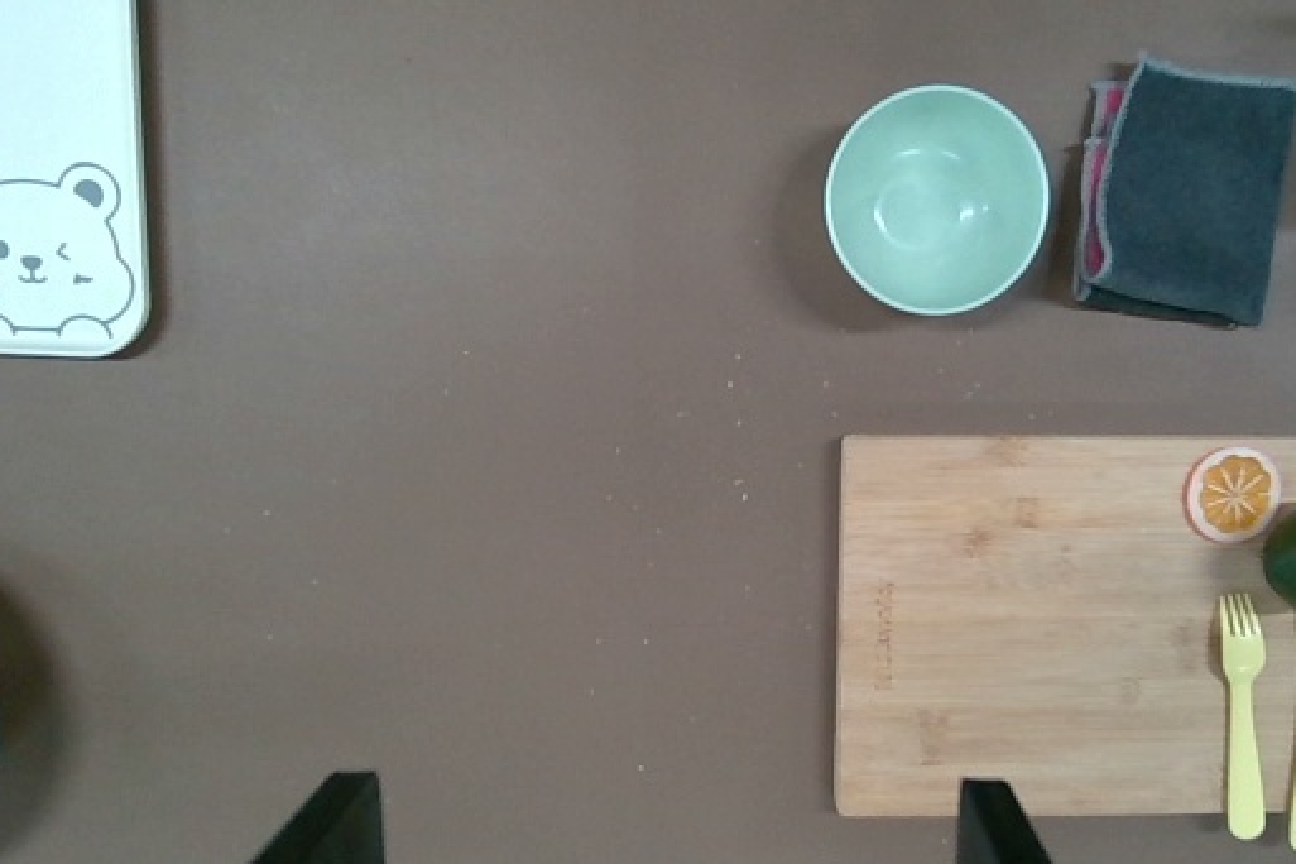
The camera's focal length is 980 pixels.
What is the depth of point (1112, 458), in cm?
57.7
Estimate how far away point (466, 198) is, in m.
0.568
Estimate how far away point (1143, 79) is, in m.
0.548
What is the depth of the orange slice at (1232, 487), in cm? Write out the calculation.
Physical span ≈ 5.6 cm
Opposite edges: (1232, 448), (1232, 541)
Apparent span = 541 − 448 = 93 px
Distance = focal length × physical span / apparent span = 980 × 5.6 / 93 = 59.0 cm
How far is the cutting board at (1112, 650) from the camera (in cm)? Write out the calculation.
Physical span ≈ 23.5 cm
Opposite edges: (1112, 438), (1112, 812)
Apparent span = 812 − 438 = 374 px
Distance = focal length × physical span / apparent span = 980 × 23.5 / 374 = 61.6 cm
